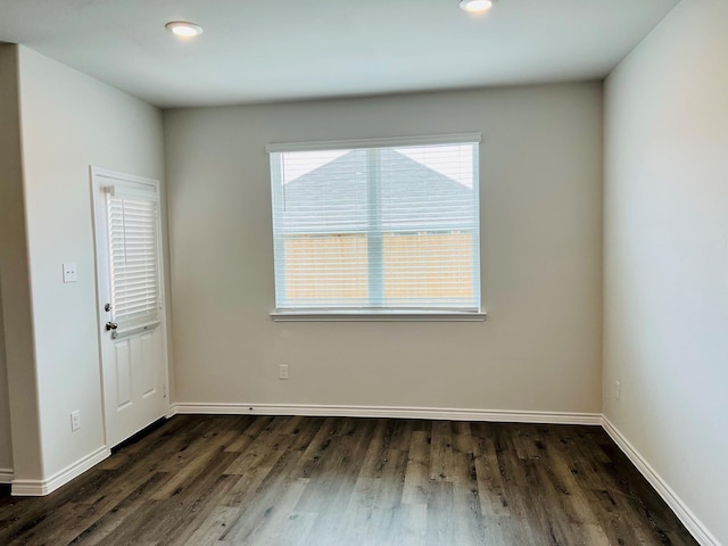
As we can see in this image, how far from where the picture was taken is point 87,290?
3217mm

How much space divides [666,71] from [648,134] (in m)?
0.36

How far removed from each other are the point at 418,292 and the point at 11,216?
8.94ft

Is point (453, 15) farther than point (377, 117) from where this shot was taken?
No

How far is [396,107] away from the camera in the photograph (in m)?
3.85

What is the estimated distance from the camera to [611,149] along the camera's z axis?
3.45m

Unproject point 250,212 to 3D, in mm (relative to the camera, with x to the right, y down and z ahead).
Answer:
(-938, -504, 4082)

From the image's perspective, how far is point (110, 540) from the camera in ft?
7.86

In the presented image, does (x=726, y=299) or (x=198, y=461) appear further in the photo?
(x=198, y=461)

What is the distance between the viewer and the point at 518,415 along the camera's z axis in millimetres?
3838

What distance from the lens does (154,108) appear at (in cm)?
404

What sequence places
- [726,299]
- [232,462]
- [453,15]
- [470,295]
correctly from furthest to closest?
[470,295], [232,462], [453,15], [726,299]

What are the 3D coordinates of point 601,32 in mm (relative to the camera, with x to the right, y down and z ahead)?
(1311, -1330, 2725)

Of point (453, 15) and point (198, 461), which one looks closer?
point (453, 15)

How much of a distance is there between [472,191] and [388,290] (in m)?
1.02

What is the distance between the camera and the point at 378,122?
3877 millimetres

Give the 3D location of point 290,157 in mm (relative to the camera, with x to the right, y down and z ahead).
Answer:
(-601, -946, 4039)

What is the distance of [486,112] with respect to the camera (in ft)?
12.3

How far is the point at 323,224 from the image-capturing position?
4.02 m

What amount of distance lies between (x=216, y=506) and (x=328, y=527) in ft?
2.16

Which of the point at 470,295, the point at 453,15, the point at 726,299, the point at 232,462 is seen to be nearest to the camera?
the point at 726,299

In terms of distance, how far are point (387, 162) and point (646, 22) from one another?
190cm

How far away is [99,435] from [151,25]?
8.53 feet
